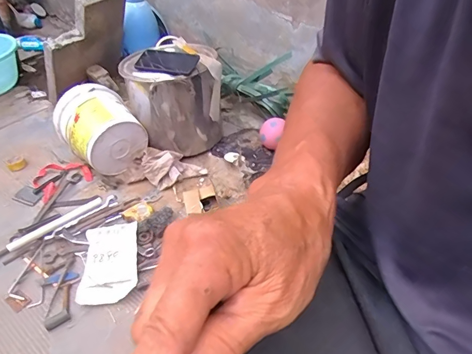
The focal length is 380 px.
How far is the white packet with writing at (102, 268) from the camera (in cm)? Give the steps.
Opposite edges: (107, 226), (107, 304)
True span ≈ 17.4 cm
Span in pixels = 304 - 226 = 78 px
Depth = focal length · true span / span in pixels = 380 · 17.4 / 78 = 84.8 cm
